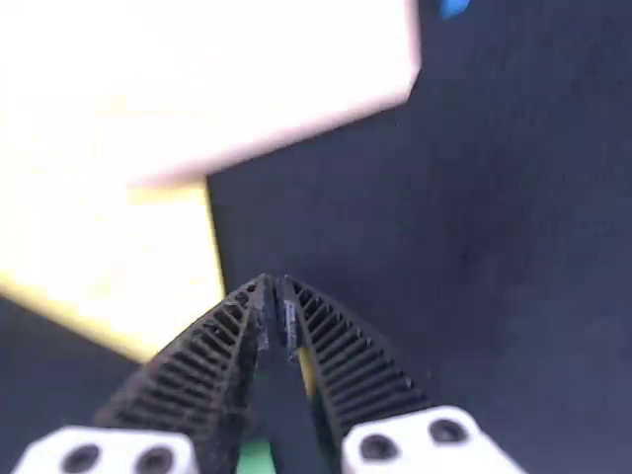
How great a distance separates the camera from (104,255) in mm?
138

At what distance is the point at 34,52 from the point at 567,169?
177mm

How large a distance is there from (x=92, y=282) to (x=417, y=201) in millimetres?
111

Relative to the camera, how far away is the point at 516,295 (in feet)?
0.606

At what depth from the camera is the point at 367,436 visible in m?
0.075

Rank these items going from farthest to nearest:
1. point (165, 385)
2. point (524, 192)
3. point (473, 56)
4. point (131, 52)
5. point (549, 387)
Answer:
point (549, 387) > point (524, 192) > point (473, 56) > point (131, 52) > point (165, 385)

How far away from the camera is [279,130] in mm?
137

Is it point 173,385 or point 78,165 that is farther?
point 78,165

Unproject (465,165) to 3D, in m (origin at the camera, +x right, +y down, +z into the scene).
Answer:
(0.054, -0.023, 0.158)

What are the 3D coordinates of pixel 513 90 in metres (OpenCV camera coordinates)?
(0.069, -0.047, 0.152)

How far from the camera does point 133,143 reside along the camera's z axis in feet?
0.424

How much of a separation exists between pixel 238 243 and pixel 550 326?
141mm

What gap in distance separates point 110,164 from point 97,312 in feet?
0.160

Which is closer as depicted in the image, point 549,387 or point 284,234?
point 284,234

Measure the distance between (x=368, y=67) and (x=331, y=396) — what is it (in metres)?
0.097

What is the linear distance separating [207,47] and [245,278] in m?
0.073

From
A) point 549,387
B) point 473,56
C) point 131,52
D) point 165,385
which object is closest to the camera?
point 165,385

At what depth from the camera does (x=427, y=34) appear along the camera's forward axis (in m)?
0.138

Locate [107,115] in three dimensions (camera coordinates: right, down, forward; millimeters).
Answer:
(-56, -32, 125)

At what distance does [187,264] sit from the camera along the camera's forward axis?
0.478ft

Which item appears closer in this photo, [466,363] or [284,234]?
[284,234]

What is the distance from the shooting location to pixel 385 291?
16.8cm

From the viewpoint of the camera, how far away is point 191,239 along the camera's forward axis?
0.143m
